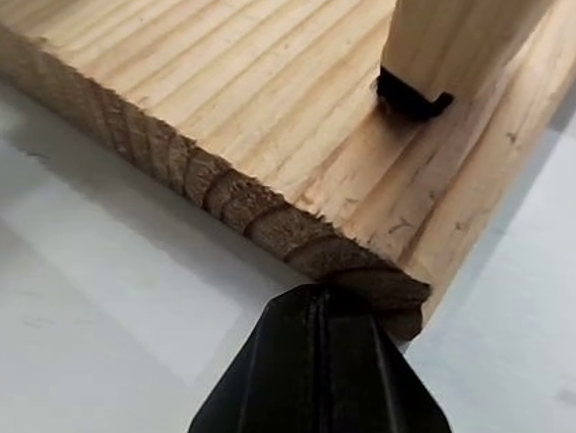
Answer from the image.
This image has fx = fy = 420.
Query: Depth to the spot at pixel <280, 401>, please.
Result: 59 mm
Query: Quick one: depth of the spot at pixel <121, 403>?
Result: 86 mm
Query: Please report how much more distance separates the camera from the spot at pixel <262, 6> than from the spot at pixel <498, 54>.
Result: 40 mm
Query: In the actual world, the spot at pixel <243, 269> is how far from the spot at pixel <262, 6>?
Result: 71 mm
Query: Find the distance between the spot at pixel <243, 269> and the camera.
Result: 106 mm
